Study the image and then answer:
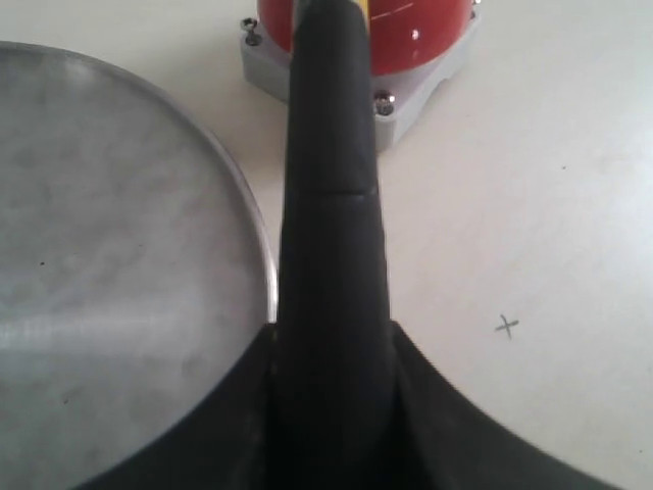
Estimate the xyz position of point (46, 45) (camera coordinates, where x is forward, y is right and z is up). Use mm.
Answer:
(249, -137, 87)

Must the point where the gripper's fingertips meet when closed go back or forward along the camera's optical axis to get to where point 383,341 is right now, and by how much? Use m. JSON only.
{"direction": "back", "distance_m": 0.033}

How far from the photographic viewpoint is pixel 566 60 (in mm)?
263

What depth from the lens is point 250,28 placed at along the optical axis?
0.701ft

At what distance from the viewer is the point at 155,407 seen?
16.7cm

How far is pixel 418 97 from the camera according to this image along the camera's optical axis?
0.705 ft

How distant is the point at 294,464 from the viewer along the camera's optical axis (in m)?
0.063

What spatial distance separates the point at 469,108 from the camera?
0.242 metres

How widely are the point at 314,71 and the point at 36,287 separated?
140 millimetres

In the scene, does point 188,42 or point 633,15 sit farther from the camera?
point 633,15

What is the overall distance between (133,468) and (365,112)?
0.078m

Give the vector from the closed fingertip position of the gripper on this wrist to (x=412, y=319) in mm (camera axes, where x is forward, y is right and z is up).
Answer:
(69, 31, -4)

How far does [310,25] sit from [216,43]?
0.154 metres

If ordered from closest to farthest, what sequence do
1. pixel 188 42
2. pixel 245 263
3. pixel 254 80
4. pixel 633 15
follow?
1. pixel 245 263
2. pixel 254 80
3. pixel 188 42
4. pixel 633 15

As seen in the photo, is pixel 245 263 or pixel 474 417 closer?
pixel 474 417

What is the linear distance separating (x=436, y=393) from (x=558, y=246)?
0.151 metres

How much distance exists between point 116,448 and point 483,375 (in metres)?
0.125

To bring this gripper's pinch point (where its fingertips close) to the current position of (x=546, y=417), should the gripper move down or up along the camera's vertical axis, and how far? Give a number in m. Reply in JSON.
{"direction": "down", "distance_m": 0.035}

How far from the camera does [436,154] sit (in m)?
0.228

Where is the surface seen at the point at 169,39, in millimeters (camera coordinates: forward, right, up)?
(256, -78, 92)

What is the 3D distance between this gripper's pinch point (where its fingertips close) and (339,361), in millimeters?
39

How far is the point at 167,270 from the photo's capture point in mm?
191

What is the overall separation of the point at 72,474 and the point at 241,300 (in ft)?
0.242

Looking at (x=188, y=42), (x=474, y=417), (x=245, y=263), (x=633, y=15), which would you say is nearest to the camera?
(x=474, y=417)

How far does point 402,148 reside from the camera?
0.749ft

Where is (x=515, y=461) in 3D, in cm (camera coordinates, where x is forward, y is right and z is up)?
(6.2, 2.4, -2.9)

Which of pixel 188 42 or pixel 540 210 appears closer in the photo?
pixel 540 210
